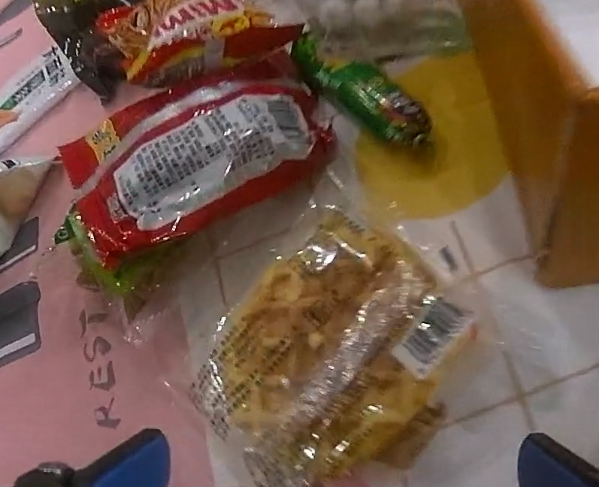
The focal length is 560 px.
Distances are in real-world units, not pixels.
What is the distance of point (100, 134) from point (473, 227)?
6.75 inches

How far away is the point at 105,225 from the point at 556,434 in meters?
0.19

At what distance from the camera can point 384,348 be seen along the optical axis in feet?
0.57

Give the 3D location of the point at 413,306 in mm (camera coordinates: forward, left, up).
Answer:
(175, -36, -20)

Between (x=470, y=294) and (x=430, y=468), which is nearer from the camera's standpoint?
(x=430, y=468)

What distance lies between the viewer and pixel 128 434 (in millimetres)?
227

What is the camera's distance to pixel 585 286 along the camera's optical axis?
0.623 ft

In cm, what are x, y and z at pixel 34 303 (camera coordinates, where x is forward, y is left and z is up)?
(27.5, 14.2, -2.9)

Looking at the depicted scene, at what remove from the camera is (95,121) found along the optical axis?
1.029ft

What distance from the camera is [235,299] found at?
235mm

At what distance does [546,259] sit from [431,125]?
0.265ft

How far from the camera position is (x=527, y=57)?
0.12 metres

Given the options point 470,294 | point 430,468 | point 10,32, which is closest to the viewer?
point 430,468

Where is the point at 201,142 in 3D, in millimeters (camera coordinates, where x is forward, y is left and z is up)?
(217, 38, 40)

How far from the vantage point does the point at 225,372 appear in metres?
0.20

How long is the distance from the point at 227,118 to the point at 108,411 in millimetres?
137

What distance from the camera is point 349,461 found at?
0.572ft

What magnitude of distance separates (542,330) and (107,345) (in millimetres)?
187

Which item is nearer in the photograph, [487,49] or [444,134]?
[487,49]

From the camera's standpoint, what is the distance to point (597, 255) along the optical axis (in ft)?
0.54

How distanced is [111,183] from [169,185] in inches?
1.08

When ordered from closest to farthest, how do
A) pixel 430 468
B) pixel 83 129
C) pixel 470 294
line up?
pixel 430 468 → pixel 470 294 → pixel 83 129

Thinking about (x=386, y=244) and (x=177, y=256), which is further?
(x=177, y=256)
